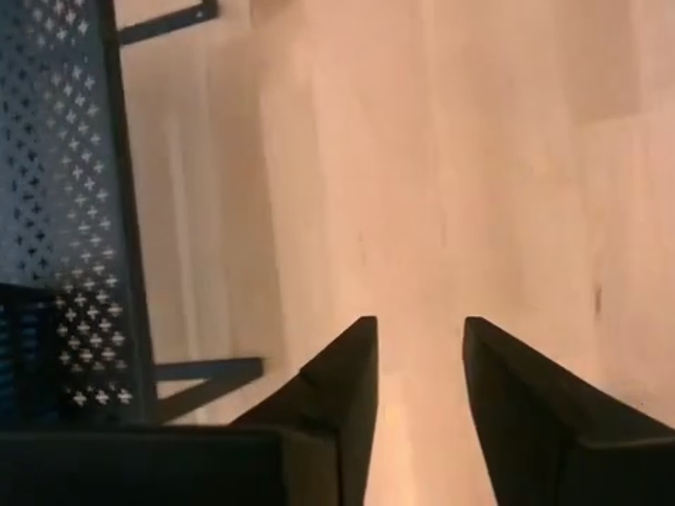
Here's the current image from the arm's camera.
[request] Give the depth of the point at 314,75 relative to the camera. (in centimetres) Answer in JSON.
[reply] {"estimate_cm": 39}
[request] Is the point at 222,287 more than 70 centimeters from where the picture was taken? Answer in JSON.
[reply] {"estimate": false}
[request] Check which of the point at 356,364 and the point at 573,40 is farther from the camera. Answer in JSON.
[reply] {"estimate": "point at 573,40"}
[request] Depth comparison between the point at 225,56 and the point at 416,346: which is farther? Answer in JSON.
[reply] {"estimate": "point at 225,56"}
